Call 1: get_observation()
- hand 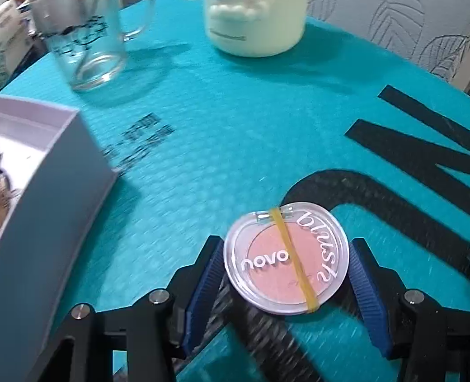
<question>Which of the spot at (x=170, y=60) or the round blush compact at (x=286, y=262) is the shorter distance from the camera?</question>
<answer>The round blush compact at (x=286, y=262).</answer>
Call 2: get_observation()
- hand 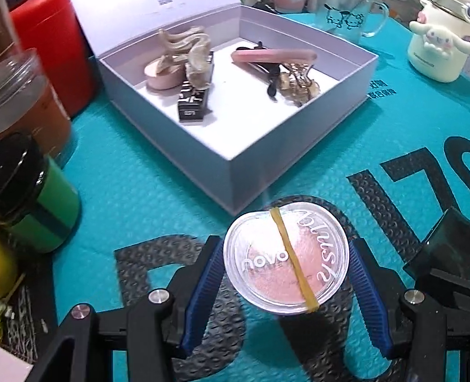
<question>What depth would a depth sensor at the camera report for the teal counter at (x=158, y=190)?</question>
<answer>About 22.4 cm.</answer>
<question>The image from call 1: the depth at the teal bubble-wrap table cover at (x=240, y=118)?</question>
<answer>About 19.5 cm.</answer>
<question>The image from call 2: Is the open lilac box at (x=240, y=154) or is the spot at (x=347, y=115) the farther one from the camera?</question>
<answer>The spot at (x=347, y=115).</answer>
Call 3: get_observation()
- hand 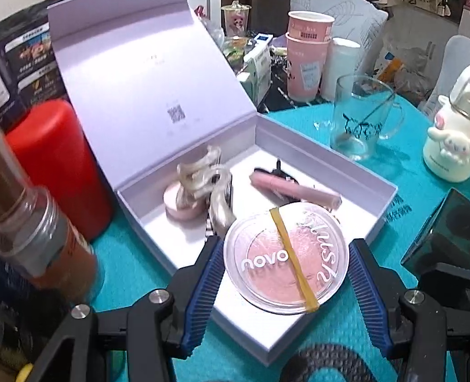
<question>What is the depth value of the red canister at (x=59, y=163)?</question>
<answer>About 23.8 cm.</answer>
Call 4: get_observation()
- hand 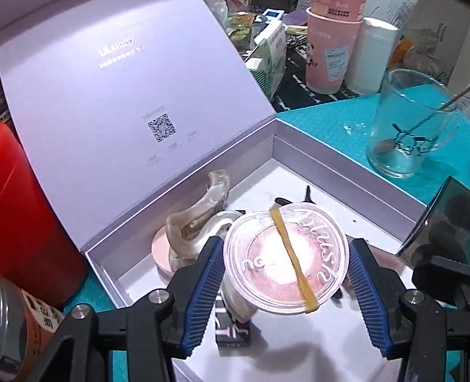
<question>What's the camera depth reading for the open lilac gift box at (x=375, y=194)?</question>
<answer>About 22.9 cm.</answer>
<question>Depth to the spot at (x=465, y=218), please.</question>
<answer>About 8.3 cm.</answer>
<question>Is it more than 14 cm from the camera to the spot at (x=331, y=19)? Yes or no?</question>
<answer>Yes.</answer>
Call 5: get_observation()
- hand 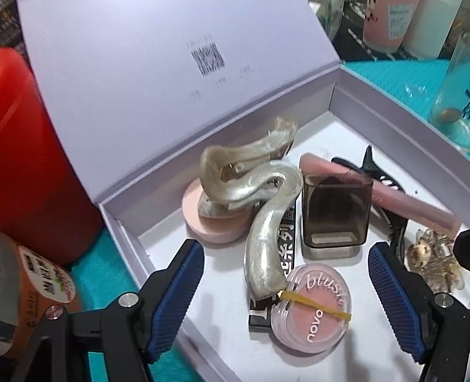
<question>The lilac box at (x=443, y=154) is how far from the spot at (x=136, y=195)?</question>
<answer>About 22.6 cm.</answer>
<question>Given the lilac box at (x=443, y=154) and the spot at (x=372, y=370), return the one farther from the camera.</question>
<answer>The lilac box at (x=443, y=154).</answer>
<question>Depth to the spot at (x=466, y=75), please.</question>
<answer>About 16.0 cm.</answer>
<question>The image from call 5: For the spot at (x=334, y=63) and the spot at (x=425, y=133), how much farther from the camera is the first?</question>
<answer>About 3.4 cm.</answer>
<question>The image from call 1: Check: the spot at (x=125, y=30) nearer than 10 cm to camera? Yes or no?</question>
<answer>No.</answer>
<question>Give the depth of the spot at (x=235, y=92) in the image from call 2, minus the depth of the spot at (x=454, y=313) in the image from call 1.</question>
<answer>23.2 cm.</answer>
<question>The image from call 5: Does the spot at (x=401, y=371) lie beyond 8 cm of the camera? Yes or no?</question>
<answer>Yes.</answer>
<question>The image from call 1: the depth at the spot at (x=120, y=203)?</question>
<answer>About 16.5 cm.</answer>
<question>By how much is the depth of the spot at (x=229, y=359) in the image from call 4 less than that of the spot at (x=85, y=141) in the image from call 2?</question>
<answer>8.1 cm.</answer>
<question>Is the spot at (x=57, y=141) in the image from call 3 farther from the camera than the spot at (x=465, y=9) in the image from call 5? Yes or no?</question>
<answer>No.</answer>
